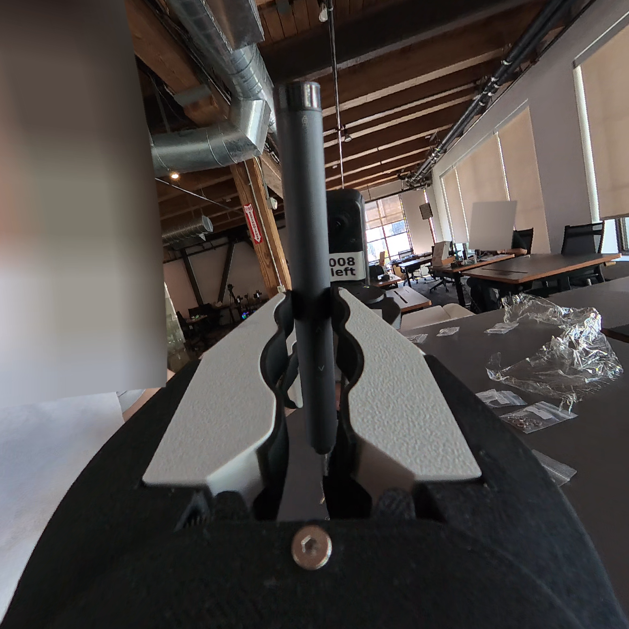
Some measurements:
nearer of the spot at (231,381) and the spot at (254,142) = spot at (231,381)
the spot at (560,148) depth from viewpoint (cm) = 451
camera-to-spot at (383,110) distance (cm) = 487
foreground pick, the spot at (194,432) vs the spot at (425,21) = spot at (194,432)
